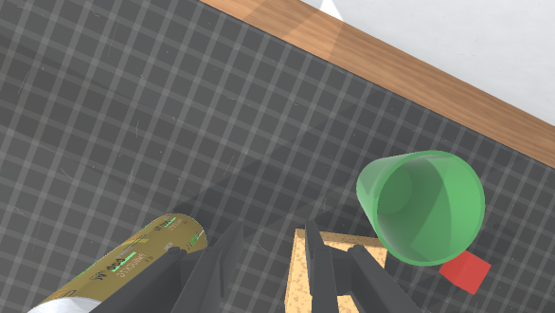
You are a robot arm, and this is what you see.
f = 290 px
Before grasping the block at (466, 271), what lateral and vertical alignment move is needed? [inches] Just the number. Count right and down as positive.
6.5, 2.7
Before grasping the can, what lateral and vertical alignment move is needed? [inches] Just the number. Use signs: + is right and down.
-3.1, 0.5
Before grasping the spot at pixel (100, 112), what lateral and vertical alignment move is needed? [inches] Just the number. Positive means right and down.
-5.8, -2.8
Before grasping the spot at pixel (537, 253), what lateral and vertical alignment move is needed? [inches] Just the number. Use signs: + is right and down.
10.0, 2.6
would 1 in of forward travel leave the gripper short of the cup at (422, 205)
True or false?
true
